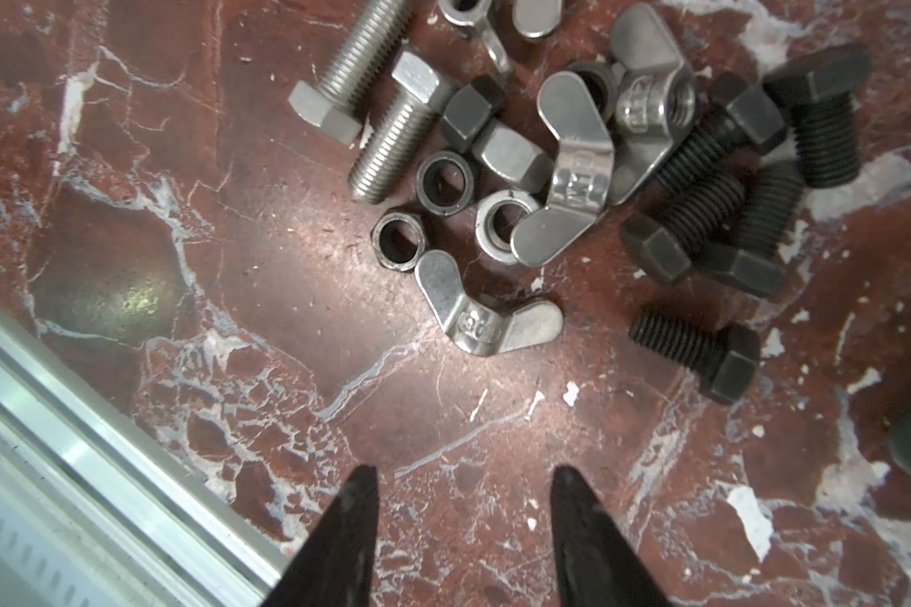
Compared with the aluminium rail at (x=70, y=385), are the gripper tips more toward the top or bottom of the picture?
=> bottom
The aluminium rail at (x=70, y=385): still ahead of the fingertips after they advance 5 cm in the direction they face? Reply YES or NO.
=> YES
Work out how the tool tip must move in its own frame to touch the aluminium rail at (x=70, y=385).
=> left by 20.3 cm / down by 7.0 cm / forward by 9.9 cm
